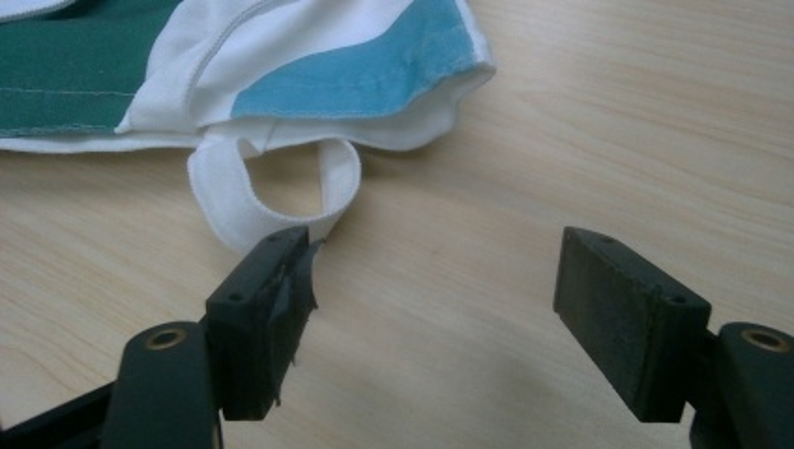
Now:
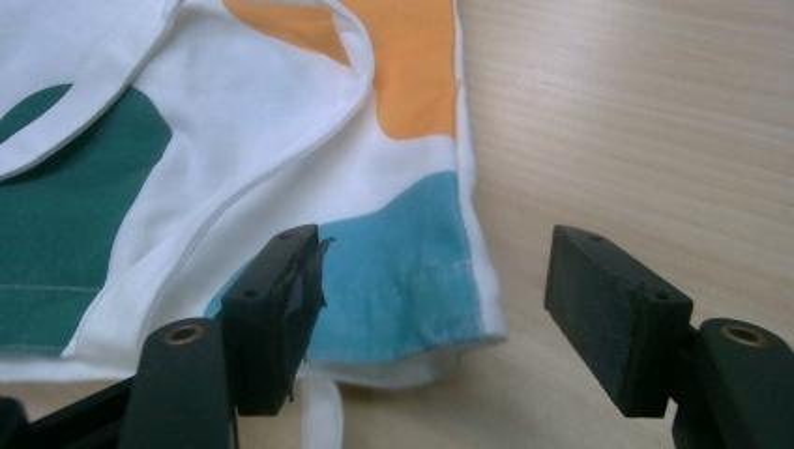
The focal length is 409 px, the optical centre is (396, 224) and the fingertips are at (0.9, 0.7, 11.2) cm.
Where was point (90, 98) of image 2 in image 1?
out of view
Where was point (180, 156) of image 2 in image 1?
[200, 1]
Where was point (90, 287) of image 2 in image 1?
[130, 92]
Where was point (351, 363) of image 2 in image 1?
[364, 119]
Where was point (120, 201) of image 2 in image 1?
[152, 24]
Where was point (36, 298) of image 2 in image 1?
[83, 99]
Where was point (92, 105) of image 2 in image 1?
out of view
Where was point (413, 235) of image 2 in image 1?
[416, 30]
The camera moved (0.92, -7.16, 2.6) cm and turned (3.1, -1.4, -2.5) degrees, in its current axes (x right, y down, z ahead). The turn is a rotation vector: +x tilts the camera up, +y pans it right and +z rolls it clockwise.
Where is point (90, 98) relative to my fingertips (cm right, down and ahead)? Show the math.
In image 1: out of view, so can't triangulate
Depth ≈ 20.9 cm
Right of the camera ≈ -15.8 cm
Down from the camera ≈ -6.5 cm
Offset = (right, down, depth) - fingertips = (-15.8, -6.5, 20.9) - (0.9, 0.7, 11.2) = (-16.7, -7.2, 9.7) cm
Would the fingertips close on that exact spot? no
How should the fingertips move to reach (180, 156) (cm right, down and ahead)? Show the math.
In image 1: (200, 1)
Lens distortion: small
Without the rotation = (200, 1) rotated by (-3.1, 1.4, 2.5) degrees = (226, 23)
Shift in y = 23 - 156 = -133 px
Pixels from centre = 23 - 224 = -201 px
Depth = (focal length × move down - pixels from centre × move ahead) / shift = (409 × (-7.16) - (-201) × 2.6) / (-133) = (-2928.44 - (-522.6)) / (-133) = -2405.84 / (-133) = 18.1 cm
Right of the camera = (x - centre x) × depth / focal length = (180 - 396) × 18.1 / 409 = -9.6 cm
Down from the camera = (y - centre y) × depth / focal length = (156 - 224) × 18.1 / 409 = -3.0 cm
Offset = (right, down, depth) - fingertips = (-9.6, -3.0, 18.1) - (0.9, 0.7, 11.2) = (-10.5, -3.7, 6.9) cm
Would the fingertips close on that exact spot? no
